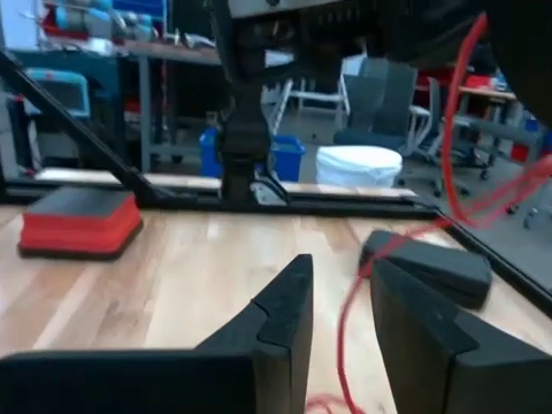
What depth does the camera see the spot at (159, 185) at? Tell me briefly.
=> Depth: 64.1 cm.
I need to know which is nearer the camera, the spot at (388, 50) or the spot at (388, 217). Tell me briefly.
=> The spot at (388, 50) is in front.
Estimate how far from the lens the spot at (512, 133) is. Tell me briefly.
=> Estimated at 304.8 cm.
Given the spot at (143, 68) and the spot at (323, 213), return the one closer to the camera. Tell me briefly.
=> I'd say the spot at (323, 213).
The spot at (53, 50) is how far from the camera? Tell me briefly.
=> It's roughly 214.3 cm from the lens.
Between the spot at (143, 68) and the spot at (388, 217), how far is it? Tell me briefly.
=> Just about 207.0 cm.
